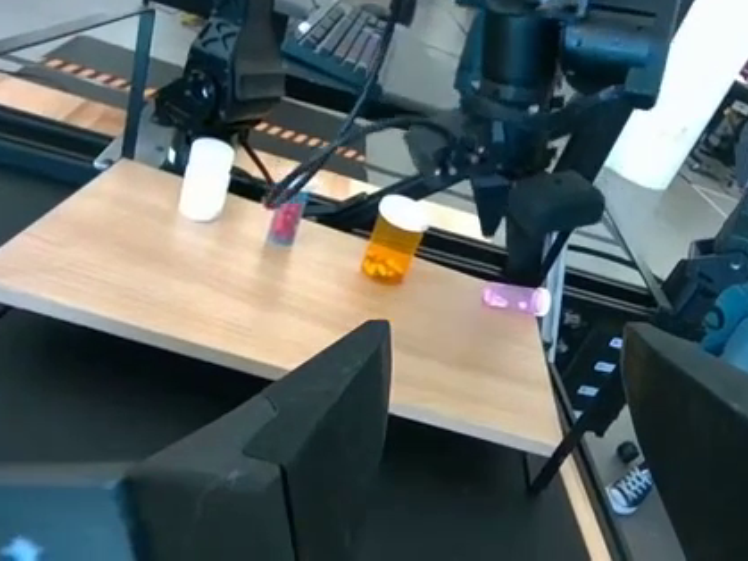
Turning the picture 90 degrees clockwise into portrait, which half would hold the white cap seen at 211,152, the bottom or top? top
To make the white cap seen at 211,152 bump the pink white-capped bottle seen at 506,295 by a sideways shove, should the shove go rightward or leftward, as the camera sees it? rightward
